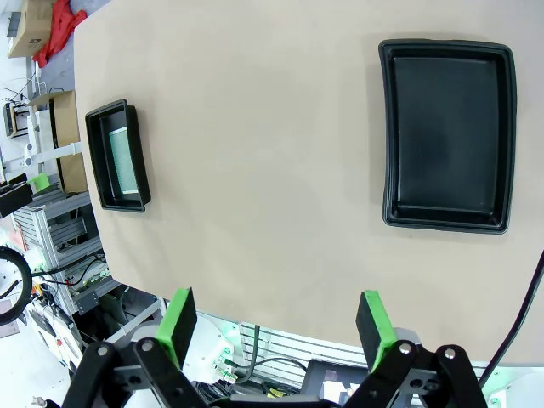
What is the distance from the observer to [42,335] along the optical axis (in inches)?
69.29

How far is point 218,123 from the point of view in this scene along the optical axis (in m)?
0.392

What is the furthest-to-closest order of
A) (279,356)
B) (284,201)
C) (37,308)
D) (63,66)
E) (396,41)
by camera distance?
(63,66)
(37,308)
(279,356)
(284,201)
(396,41)

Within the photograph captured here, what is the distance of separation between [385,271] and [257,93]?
10.67 inches

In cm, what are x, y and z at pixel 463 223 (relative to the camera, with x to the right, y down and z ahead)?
(19.8, 1.2, 26.9)

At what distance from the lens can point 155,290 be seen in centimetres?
57.7

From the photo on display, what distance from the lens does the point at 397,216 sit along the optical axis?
11.87 inches

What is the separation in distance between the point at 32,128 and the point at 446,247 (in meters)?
2.188

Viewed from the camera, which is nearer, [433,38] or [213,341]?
[433,38]

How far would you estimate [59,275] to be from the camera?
1281 millimetres

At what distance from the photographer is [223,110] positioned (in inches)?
15.09

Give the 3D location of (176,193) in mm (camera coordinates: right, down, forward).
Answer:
(-150, -30, 466)

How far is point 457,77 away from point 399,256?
21.5 cm

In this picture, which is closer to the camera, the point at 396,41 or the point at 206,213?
the point at 396,41

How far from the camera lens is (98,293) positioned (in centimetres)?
151.9

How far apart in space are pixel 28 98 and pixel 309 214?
3.156 m

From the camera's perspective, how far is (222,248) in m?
0.459

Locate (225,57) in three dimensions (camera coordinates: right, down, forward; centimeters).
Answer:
(-5.9, -20.1, 35.7)

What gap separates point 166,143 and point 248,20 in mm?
222

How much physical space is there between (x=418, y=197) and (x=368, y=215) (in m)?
0.063

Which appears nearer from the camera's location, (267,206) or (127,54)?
(267,206)

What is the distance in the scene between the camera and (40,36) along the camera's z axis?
1.624 metres

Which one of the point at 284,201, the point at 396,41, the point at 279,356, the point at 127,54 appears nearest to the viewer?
the point at 396,41
